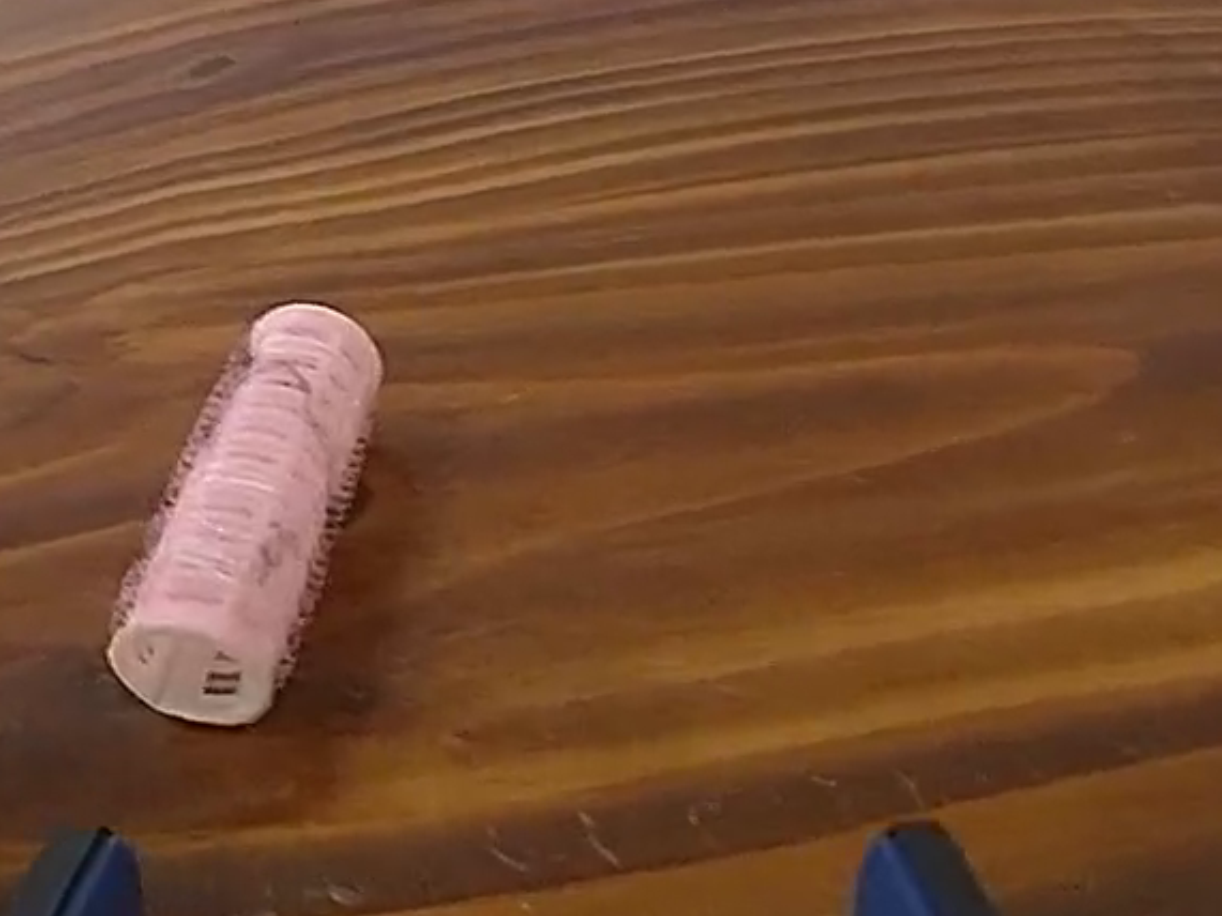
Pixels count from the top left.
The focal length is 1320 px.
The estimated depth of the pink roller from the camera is 18 cm.
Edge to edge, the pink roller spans 3 cm.
